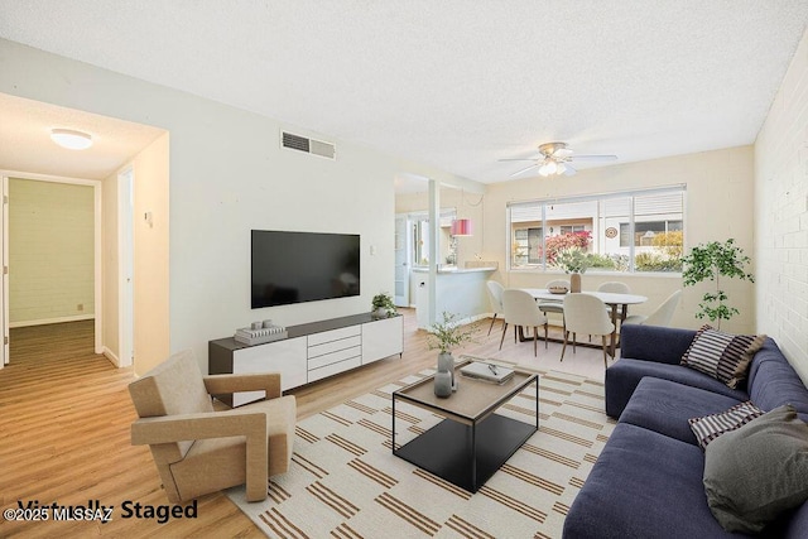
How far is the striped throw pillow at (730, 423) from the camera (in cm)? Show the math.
Endpoints: (694, 437), (752, 403)
Actual size ~ 33.0 cm
Apparent size = sqrt((752 - 694)**2 + (437 - 403)**2) = 67 px
Focal length ~ 370 px
Depth = focal length * actual size / apparent size = 370 * 33.0 / 67 = 182.2 cm
